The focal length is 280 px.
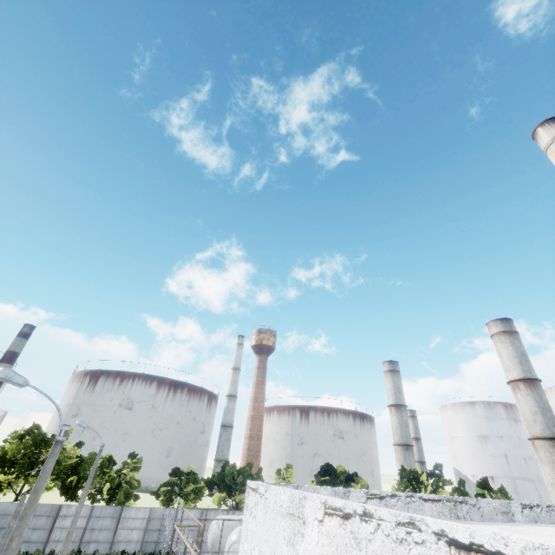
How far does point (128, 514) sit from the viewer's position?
2991 cm

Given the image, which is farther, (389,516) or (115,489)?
(115,489)

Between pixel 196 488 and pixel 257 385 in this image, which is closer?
pixel 196 488

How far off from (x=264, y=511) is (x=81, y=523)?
34.9m

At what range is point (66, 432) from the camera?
867 cm

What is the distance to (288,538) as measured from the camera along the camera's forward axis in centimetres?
557

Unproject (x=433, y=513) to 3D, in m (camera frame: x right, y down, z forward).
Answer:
(5.52, 8.38, 9.84)

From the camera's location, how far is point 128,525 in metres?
29.5

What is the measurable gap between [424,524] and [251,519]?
5.70 m

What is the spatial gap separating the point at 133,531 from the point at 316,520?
3693cm

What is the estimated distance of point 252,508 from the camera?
734 centimetres

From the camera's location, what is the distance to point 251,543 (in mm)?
6840

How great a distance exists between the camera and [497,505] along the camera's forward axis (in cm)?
1115

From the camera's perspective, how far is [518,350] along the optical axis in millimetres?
61844

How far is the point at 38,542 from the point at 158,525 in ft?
35.0

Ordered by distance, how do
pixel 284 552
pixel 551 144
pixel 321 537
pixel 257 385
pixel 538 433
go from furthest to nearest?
pixel 257 385, pixel 538 433, pixel 551 144, pixel 284 552, pixel 321 537

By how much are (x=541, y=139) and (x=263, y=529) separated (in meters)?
31.8

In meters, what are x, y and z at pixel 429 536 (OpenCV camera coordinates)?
(1.75, 2.97, 3.19)

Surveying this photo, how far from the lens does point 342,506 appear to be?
450 centimetres

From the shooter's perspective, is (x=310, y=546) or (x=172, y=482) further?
(x=172, y=482)

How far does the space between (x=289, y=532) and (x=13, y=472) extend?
40.7 meters

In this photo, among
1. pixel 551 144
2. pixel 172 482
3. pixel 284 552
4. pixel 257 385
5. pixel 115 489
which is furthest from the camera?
pixel 257 385

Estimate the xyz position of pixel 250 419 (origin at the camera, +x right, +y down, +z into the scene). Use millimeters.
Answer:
(-6989, 36277, 71000)
